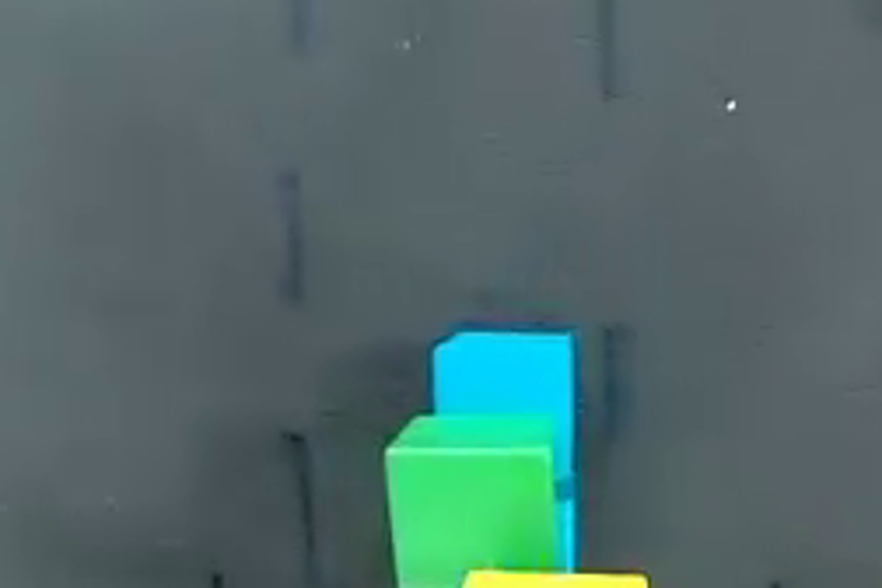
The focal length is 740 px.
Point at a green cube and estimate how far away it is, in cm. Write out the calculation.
Location: (467, 477)
Endpoints: (391, 507), (555, 499)
Apparent span = sqrt((555 - 391)^2 + (507 - 499)^2) = 164 px
True span ≈ 3.1 cm
Distance from the camera = focal length * true span / apparent span = 740 * 3.1 / 164 = 14.0 cm
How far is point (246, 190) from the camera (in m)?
0.188
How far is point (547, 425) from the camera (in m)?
0.150
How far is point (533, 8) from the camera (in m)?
0.180
